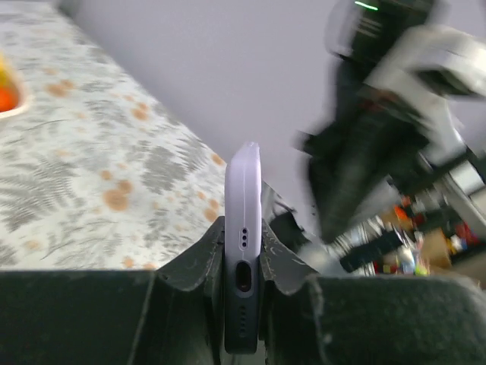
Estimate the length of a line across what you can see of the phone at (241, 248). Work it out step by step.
Physical size ≈ 1.2 cm
Endpoints: (224, 248), (260, 248)
Size in the image = 260 − 224 = 36 px
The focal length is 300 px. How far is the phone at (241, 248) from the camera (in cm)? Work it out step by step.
Depth = focal length × physical size ÷ size in the image = 300 × 1.2 ÷ 36 = 10.0 cm
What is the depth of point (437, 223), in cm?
137.8
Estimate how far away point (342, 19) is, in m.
0.689
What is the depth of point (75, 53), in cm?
69.2
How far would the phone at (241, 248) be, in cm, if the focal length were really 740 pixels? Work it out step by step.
Depth = focal length × physical size ÷ size in the image = 740 × 1.2 ÷ 36 = 24.7 cm
